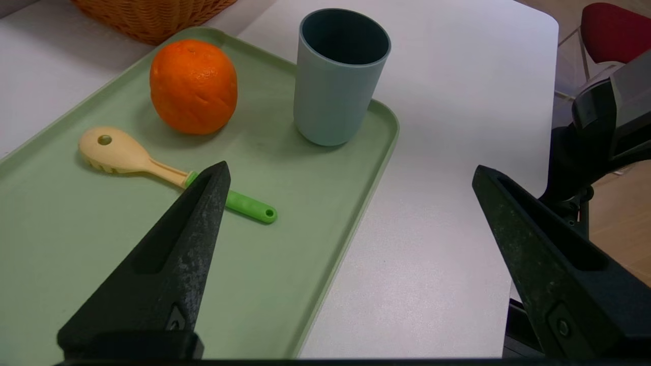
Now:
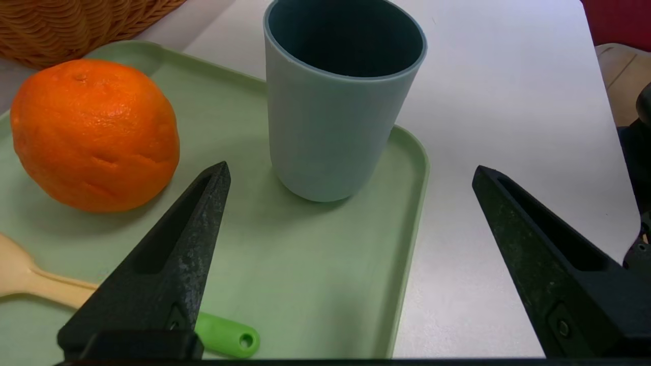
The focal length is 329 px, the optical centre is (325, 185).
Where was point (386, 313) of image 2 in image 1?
[355, 214]
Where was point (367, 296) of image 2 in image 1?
[345, 203]
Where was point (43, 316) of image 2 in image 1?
[154, 188]
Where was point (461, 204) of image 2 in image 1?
[418, 160]
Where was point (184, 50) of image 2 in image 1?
[237, 35]
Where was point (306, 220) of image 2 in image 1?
[312, 156]
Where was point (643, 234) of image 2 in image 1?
[542, 194]
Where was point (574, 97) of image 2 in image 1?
[525, 98]
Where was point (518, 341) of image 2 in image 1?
[436, 241]
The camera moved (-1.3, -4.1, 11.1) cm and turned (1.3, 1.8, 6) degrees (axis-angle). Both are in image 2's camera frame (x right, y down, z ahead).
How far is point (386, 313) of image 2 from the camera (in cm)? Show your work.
In image 1: (355, 214)
Lens distortion: small
Without the rotation = (355, 214) rotated by (-1.3, -1.8, -6) degrees = (348, 219)
Disparity in y = 219 - 313 = -94 px
Pixels from centre = 219 - 185 = 34 px
Depth = (focal length * move down - pixels from centre * move ahead) / disparity = (329 * (-4.1) - 34 * 11.1) / (-94) = (-1348.9 - 377.4) / (-94) = -1726.3 / (-94) = 18.4 cm
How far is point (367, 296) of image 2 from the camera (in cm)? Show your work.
In image 1: (345, 203)
Lens distortion: small
Without the rotation = (345, 203) rotated by (-1.3, -1.8, -6) degrees = (337, 209)
Disparity in y = 209 - 296 = -87 px
Pixels from centre = 209 - 185 = 24 px
Depth = (focal length * move down - pixels from centre * move ahead) / disparity = (329 * (-4.1) - 24 * 11.1) / (-87) = (-1348.9 - 266.4) / (-87) = -1615.3 / (-87) = 18.6 cm
